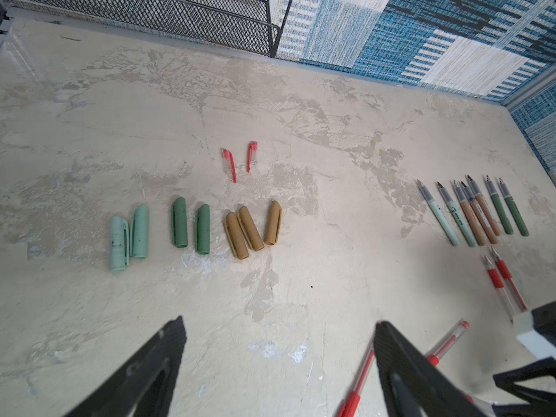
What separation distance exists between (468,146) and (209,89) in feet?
1.92

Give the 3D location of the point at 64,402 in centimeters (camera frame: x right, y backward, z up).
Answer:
(-18.5, -20.7, -15.7)

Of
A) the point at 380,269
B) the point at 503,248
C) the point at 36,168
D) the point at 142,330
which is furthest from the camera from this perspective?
the point at 503,248

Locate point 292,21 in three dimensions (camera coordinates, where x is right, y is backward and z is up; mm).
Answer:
(27, -433, 332)

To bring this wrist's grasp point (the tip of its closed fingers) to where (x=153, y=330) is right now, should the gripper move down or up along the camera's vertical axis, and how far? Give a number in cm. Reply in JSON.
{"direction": "down", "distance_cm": 6.9}

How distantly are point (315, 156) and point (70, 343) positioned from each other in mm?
367

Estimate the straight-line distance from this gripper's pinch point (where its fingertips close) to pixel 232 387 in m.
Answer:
0.20

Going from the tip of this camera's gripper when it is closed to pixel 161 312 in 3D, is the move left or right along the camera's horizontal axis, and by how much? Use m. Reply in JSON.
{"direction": "left", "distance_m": 0.123}

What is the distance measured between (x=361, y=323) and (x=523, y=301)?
31.8 centimetres

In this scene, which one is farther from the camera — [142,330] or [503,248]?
[503,248]

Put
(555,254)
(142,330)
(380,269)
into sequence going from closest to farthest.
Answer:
1. (142,330)
2. (380,269)
3. (555,254)

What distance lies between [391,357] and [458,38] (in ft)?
2.28

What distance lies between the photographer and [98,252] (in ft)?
0.83

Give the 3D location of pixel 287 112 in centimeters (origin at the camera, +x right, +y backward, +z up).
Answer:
(1.7, -41.2, 16.1)

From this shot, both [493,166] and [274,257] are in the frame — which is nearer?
[274,257]

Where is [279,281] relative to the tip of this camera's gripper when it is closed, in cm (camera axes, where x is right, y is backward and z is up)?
(0.2, -20.3, -3.8)

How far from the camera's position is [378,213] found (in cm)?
38.5

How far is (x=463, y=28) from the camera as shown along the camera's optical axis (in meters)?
0.49

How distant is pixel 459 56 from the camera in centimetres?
55.3

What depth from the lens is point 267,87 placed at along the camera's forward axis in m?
0.42

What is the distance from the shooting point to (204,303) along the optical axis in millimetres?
266

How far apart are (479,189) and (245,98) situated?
510 mm

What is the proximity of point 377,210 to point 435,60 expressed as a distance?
0.43 metres

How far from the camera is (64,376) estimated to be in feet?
0.70

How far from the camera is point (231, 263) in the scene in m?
0.29

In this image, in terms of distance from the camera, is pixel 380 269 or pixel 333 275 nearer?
pixel 333 275

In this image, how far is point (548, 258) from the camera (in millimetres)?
470
